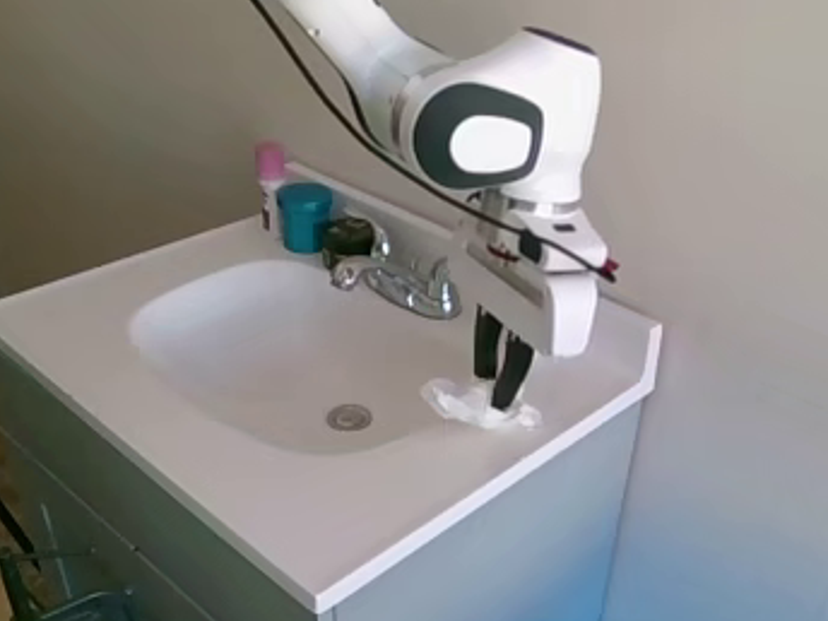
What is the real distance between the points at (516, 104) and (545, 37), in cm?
6.3
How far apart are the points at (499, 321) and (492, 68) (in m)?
0.256
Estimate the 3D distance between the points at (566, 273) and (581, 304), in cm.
2.9
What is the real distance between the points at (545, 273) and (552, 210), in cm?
5.7
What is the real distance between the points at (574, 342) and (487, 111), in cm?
20.9
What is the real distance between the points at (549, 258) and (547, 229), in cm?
3.4
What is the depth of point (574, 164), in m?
0.799
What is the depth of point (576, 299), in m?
0.800
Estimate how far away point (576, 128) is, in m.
0.777
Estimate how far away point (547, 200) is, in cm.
80.9
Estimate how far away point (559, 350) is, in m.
0.813
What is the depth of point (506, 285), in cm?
86.3
